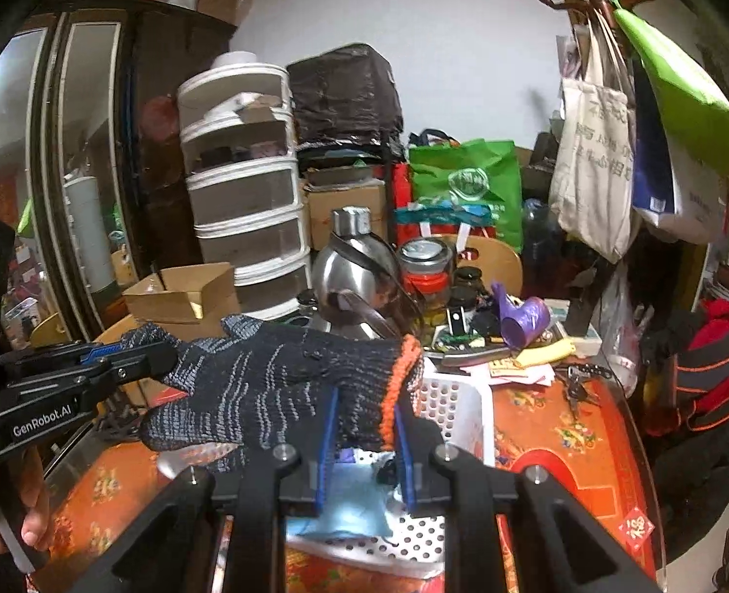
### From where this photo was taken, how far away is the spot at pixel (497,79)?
90.7 centimetres

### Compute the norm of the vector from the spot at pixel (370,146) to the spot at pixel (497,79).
70.2 centimetres

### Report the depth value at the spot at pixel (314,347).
14.1 centimetres

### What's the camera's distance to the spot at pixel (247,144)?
49.9 centimetres

